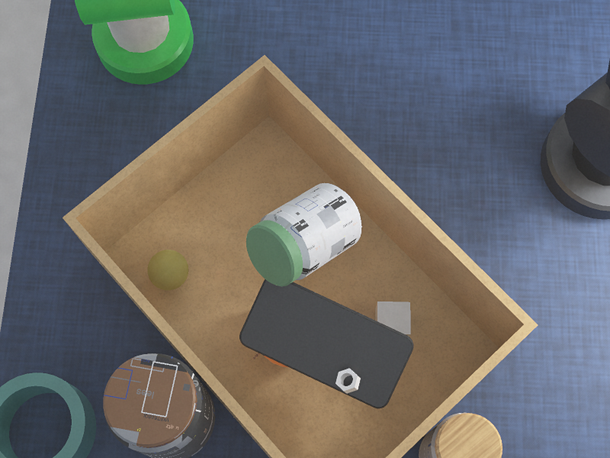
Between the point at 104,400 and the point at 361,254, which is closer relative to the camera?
the point at 104,400

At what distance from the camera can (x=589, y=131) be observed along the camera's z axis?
0.873m

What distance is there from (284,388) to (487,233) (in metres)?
0.277

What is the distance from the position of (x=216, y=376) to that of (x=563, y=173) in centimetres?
42.6

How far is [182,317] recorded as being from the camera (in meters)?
0.958

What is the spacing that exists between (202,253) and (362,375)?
0.234 m

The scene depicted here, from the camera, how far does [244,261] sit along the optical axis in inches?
38.47

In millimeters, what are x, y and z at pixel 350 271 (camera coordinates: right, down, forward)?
(49, 45, 973)

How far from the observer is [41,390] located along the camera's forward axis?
92.0 cm

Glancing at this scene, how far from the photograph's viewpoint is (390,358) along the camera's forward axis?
85.8cm

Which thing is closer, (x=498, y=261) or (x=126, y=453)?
(x=126, y=453)

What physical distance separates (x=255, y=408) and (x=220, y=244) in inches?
7.09

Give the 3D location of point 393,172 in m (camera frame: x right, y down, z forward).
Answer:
(0.099, -0.063, 1.011)

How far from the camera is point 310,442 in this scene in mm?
917

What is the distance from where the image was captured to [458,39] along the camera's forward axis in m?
1.063

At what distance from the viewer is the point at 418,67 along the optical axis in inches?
41.42

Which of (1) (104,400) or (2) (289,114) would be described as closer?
(1) (104,400)
